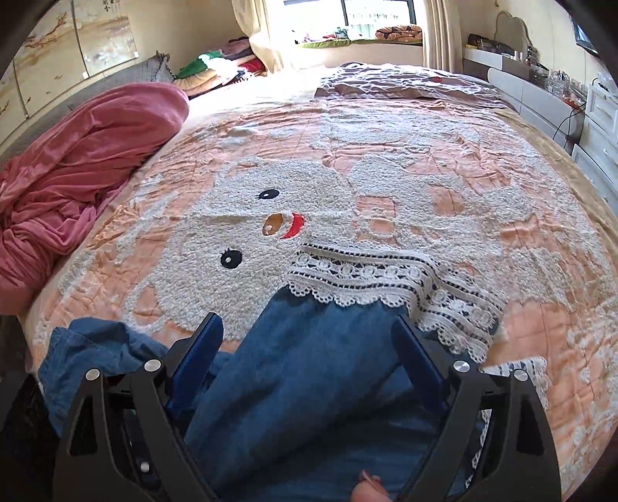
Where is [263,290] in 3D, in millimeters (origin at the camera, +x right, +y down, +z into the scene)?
(-41, 34, 216)

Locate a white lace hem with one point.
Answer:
(386, 278)

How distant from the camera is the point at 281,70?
185.7 cm

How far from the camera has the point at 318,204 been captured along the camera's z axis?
28.1cm

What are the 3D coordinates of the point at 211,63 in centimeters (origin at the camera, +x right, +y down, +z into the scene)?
(-81.3, -161.5, 140.3)

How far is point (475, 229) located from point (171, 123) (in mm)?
926

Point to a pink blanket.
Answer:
[77,154]

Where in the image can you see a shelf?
(595,115)

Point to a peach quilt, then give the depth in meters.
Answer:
(386,173), 0.300 meters

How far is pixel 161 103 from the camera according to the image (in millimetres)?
582

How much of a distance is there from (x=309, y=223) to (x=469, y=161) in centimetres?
27.8

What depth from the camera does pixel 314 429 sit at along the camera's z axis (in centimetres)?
11.2

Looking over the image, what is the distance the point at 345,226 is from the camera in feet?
0.806

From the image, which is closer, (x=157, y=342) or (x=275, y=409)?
(x=275, y=409)

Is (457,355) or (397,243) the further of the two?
(397,243)

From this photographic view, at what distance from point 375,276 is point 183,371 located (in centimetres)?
15.0

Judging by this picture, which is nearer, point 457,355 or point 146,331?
point 457,355

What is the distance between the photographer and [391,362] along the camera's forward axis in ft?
0.441

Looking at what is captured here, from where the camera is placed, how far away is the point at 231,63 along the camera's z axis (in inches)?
59.88

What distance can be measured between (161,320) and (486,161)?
1.651 ft

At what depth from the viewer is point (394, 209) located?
25.4cm
